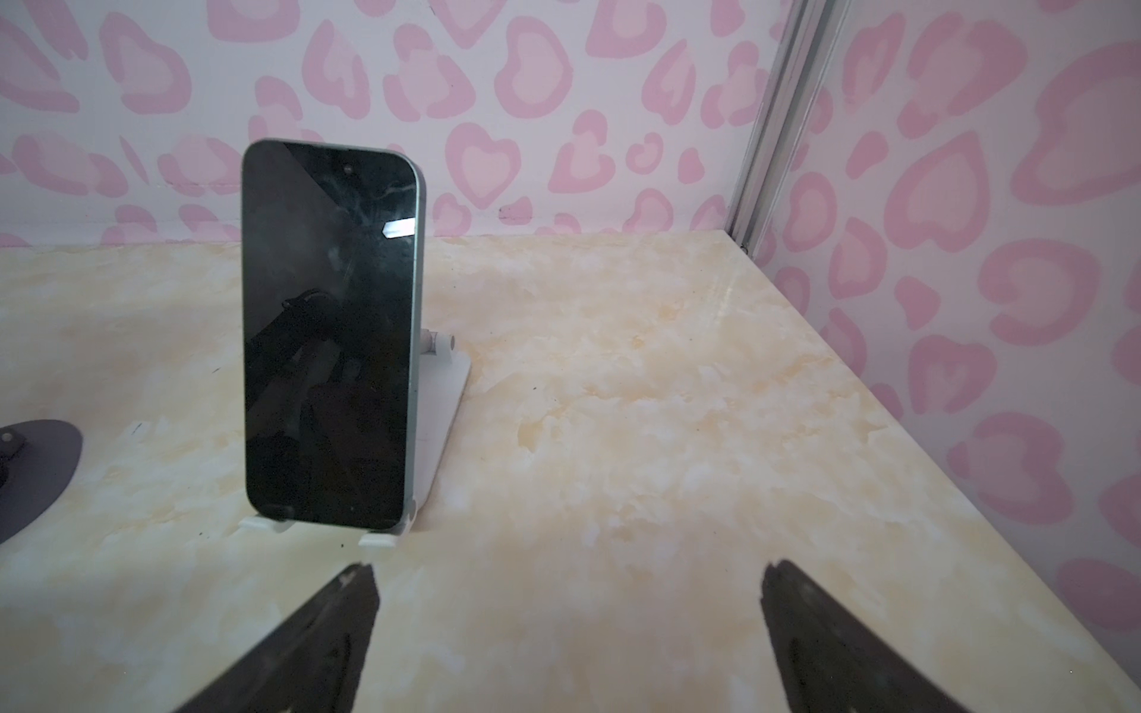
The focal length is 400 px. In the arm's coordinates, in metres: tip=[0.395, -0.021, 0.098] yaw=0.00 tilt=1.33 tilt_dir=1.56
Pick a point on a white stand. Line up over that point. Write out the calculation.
White stand: pixel (449, 367)
Spot straight below the gripper: (555, 690)
Gap right in the image: about -0.070 m
Gap up in the image: about 0.153 m
Image right, in the arm's axes = (cos(yaw), sin(yaw)) = (cos(0.00), sin(0.00)) = (1.000, 0.000)
Image up, in the arm's axes = (-sin(yaw), cos(yaw)) = (0.000, 1.000)
Move = gap right * image right + gap up * image up = -0.070 * (1.000, 0.000) + 0.153 * (0.000, 1.000) = (-0.070, 0.153) m
Target = tip + move = (0.395, -0.021) + (-0.070, 0.153) = (0.325, 0.132) m
Length of the move = sqrt((-0.070)^2 + 0.153^2) = 0.168 m
Lined up to begin with (within 0.02 m)? 0.168 >= 0.02, so no
